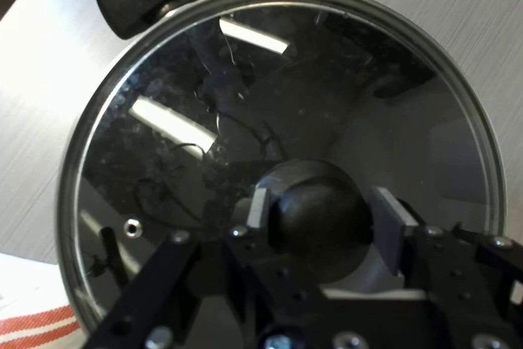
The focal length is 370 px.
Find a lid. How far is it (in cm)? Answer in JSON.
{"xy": [272, 77], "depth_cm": 20.2}
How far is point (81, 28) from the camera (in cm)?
31.3
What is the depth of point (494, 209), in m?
0.213
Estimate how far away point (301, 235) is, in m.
0.151
